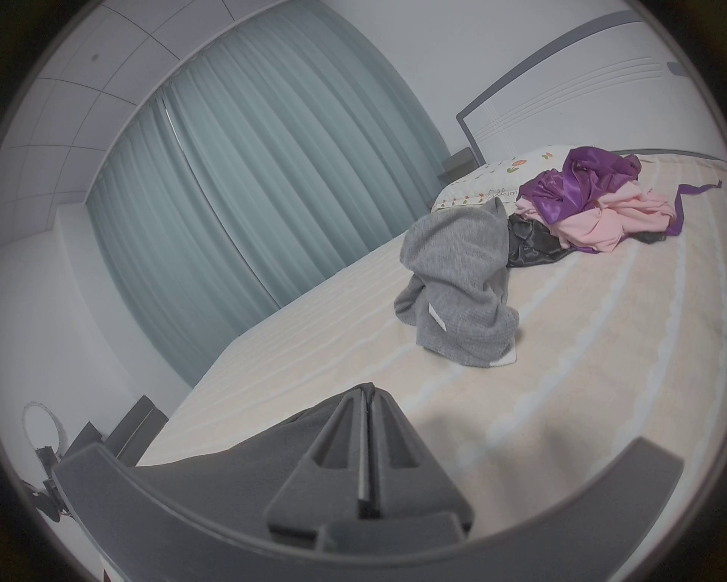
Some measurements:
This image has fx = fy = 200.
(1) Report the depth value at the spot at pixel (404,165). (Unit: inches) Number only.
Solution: 49.6
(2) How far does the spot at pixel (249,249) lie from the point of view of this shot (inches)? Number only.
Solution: 51.0
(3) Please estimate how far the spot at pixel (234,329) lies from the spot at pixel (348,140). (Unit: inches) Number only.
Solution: 67.6
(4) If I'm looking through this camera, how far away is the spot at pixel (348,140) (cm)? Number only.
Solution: 113.4
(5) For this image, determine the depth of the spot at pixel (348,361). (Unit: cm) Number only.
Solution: 29.7
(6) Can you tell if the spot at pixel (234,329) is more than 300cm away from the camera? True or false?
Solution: False
